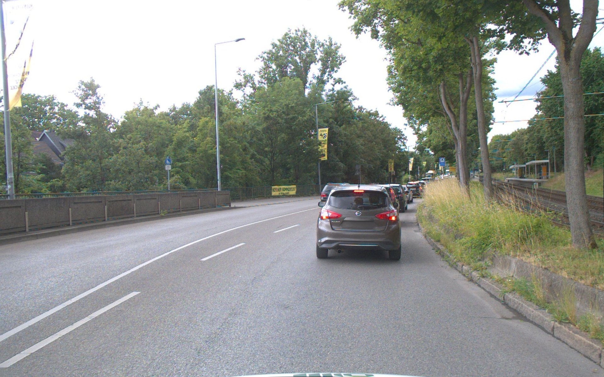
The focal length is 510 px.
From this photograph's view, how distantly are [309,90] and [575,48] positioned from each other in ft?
193

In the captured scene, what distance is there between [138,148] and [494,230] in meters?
31.1

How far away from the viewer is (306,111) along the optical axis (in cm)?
5919

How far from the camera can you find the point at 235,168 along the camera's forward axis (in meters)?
46.2

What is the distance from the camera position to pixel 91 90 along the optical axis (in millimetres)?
32204

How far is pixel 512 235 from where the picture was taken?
28.3 feet

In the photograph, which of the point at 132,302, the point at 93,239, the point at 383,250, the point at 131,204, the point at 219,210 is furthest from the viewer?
the point at 219,210

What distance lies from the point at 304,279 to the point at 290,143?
51213 millimetres

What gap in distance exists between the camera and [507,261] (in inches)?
322

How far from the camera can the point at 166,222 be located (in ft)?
64.8

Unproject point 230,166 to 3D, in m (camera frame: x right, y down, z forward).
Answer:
(-6.66, -1.60, 44.16)

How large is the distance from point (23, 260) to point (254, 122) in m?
54.7

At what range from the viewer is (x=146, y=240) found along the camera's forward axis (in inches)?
539

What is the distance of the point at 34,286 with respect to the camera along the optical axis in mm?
7648

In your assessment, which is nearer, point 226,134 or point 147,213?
point 147,213

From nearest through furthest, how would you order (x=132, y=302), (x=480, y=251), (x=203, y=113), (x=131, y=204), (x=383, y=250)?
(x=132, y=302)
(x=480, y=251)
(x=383, y=250)
(x=131, y=204)
(x=203, y=113)

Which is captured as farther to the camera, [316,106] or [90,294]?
[316,106]

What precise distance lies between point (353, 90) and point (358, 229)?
66.5 m

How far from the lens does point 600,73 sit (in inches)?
2014

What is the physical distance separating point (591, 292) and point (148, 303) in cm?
529

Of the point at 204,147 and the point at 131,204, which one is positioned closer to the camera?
the point at 131,204

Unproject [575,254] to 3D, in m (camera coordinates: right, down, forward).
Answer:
(4.07, 1.00, 7.69)

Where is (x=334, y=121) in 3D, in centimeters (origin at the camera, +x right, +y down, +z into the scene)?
(364, -809, 6724)
